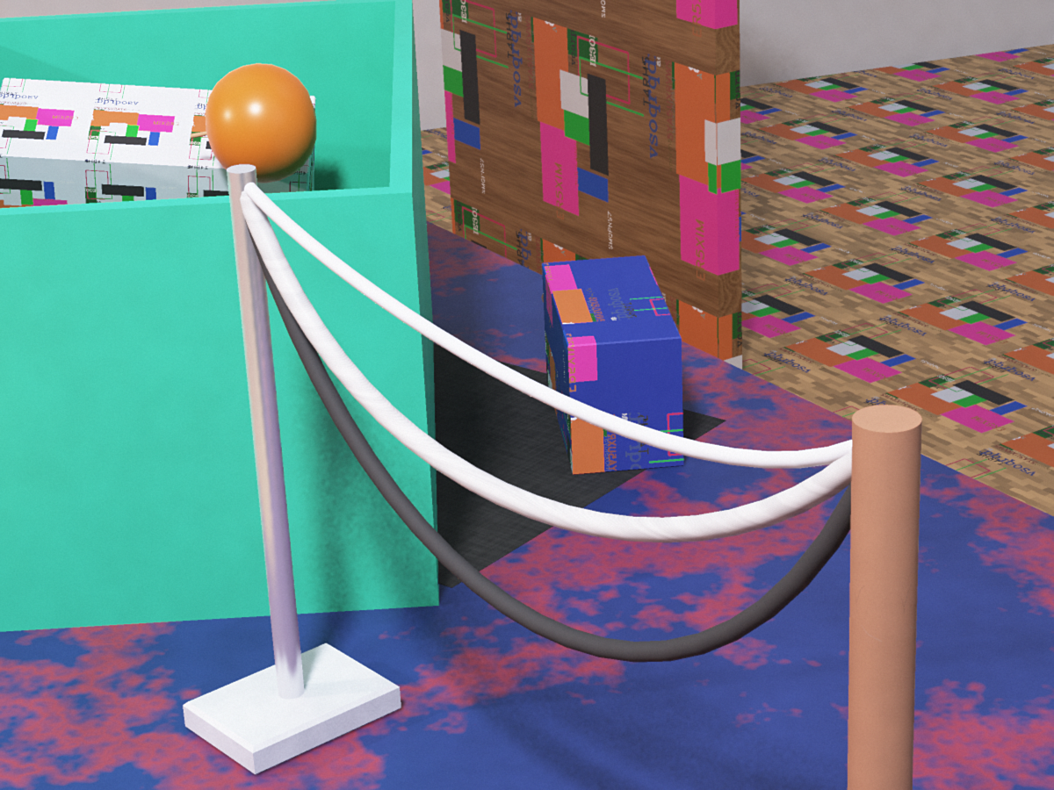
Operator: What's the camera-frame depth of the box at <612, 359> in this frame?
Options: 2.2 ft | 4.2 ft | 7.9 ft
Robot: 4.2 ft
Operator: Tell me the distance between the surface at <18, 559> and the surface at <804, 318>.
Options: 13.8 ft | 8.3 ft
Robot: 8.3 ft
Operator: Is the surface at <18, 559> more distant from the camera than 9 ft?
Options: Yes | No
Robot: No
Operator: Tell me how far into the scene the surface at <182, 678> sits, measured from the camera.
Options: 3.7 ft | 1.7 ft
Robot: 3.7 ft
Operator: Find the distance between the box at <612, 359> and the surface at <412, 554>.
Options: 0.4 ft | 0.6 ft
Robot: 0.6 ft
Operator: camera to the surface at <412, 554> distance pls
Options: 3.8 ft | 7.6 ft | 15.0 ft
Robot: 3.8 ft
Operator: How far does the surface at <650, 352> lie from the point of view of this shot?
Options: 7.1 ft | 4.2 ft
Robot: 4.2 ft
